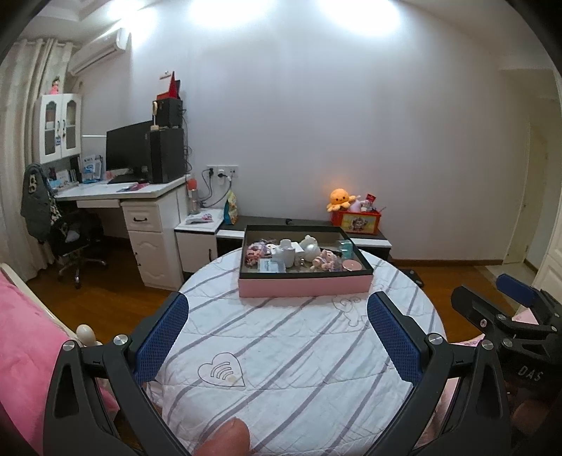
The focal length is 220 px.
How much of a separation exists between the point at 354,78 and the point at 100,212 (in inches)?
103.47

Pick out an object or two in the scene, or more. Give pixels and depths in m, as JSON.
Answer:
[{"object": "round counter", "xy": [281, 351], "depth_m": 0.302}]

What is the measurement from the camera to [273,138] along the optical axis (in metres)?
1.457

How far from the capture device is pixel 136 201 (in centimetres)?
111.3

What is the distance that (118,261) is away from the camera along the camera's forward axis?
5.329ft

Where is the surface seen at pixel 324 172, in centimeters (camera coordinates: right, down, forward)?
(36.3, -43.0, 153.9)

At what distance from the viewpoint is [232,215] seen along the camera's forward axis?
1530 mm

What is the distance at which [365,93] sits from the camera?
1.264 m

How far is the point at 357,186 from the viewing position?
5.121 feet

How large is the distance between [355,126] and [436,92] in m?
0.899

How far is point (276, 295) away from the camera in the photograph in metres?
0.423

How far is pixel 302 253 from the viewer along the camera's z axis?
20.34 inches

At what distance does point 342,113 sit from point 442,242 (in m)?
1.573

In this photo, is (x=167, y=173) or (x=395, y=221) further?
(x=395, y=221)

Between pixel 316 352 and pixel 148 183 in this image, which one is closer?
pixel 316 352

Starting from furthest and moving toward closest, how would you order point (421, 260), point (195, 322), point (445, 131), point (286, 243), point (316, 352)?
point (421, 260) > point (445, 131) > point (286, 243) > point (195, 322) > point (316, 352)

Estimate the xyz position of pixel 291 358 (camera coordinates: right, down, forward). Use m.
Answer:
(0.023, 0.196, 0.290)

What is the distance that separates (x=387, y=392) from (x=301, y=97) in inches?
63.69
